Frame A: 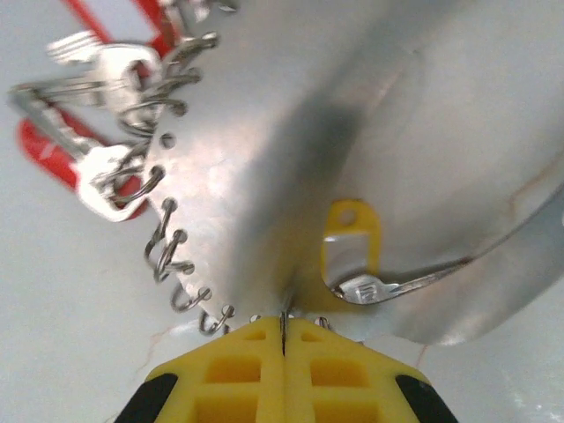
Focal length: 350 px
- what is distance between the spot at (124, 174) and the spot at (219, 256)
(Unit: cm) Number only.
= 4.3
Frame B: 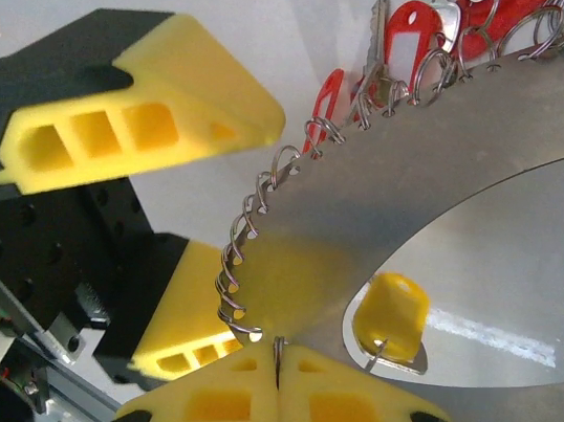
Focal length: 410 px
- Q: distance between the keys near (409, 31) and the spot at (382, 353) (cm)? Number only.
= 12.5
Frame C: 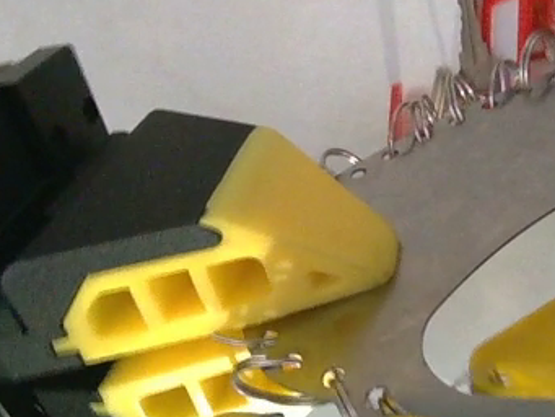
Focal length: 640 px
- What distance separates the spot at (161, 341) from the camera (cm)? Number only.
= 12.3
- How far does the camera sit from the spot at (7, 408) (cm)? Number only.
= 13.6
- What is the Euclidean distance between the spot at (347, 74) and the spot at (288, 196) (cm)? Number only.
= 12.1
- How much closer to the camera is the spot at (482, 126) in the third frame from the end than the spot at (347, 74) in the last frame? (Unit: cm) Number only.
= 12.9
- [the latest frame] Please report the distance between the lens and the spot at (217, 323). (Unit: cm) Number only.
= 12.3
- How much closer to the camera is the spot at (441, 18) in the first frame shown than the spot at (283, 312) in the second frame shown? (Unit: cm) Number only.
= 2.3
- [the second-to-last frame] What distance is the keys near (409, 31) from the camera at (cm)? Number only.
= 16.7
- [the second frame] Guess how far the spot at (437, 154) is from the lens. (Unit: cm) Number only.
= 11.6
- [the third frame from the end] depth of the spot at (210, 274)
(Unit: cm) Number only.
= 11.1
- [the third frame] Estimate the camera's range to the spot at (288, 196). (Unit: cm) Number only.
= 12.2
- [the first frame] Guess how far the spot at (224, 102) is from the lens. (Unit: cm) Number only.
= 9.9
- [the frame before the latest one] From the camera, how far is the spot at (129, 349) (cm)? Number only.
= 13.6
